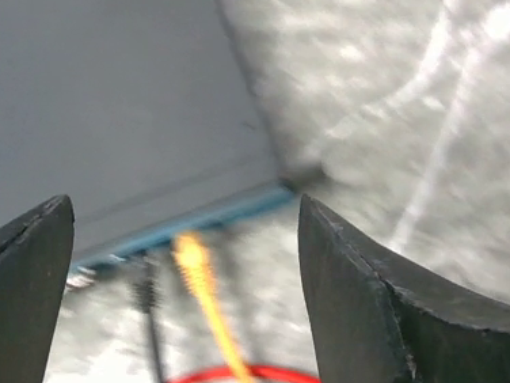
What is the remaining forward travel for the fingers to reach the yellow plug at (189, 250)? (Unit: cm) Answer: 4.6 cm
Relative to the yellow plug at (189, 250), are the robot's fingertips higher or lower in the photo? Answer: higher
